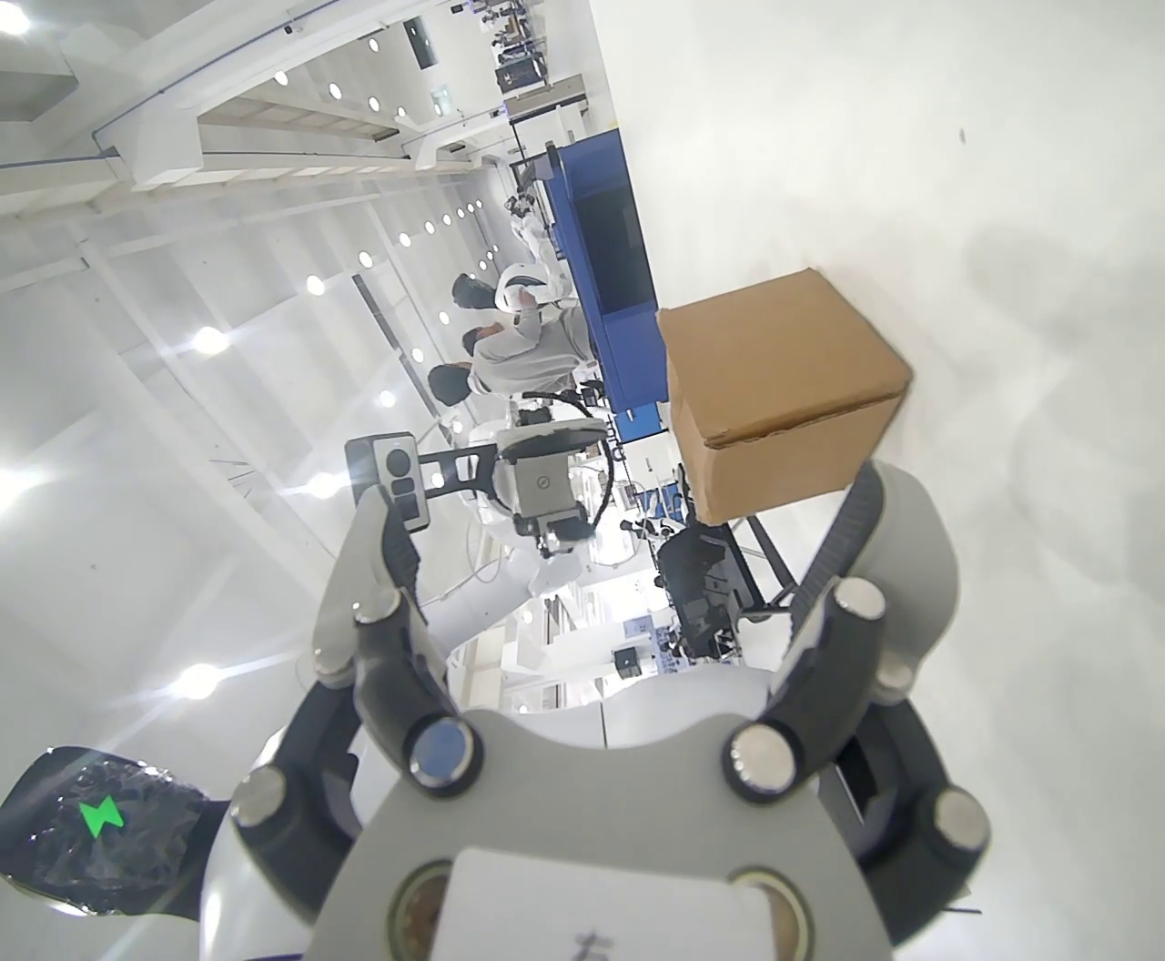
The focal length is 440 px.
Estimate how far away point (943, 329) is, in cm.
14.2
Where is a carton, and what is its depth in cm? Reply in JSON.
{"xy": [774, 382], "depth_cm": 17.1}
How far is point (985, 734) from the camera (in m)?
0.173
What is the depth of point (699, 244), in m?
0.379
